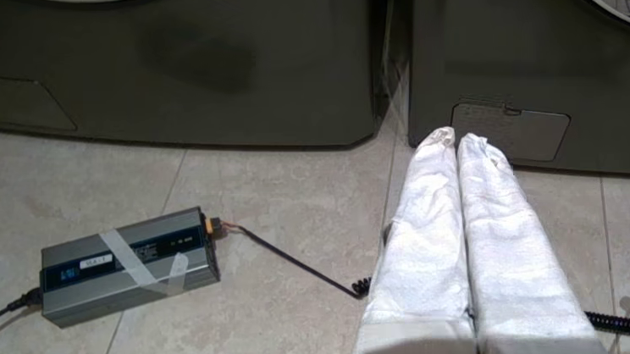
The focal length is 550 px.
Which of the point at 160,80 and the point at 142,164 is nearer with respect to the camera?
the point at 160,80

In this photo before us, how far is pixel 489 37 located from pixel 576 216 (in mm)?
326

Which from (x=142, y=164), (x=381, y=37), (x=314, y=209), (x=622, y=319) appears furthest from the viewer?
(x=142, y=164)

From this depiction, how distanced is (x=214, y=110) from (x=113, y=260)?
245 millimetres

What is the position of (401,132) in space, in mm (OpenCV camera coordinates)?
(142, -73, 900)

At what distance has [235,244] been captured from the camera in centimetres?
82.5

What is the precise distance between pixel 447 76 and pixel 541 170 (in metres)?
0.26

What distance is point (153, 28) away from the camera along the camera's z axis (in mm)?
718

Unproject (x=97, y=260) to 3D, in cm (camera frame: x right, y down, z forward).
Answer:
(-28.4, 11.1, 79.2)

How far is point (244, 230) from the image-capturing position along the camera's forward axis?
0.82 meters

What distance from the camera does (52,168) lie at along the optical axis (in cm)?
94.4

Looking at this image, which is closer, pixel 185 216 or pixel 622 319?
pixel 622 319

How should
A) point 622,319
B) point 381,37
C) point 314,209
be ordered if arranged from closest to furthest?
point 622,319 → point 381,37 → point 314,209

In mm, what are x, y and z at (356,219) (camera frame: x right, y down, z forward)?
(62, 63, 824)

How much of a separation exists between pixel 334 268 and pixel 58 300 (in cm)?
35.7

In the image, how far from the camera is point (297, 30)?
0.69 meters

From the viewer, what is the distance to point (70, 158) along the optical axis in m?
0.95

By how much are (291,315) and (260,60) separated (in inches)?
13.31

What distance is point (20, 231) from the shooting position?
2.926 ft

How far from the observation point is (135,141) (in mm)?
946

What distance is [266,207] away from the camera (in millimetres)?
853

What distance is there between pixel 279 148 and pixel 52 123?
1.126 feet
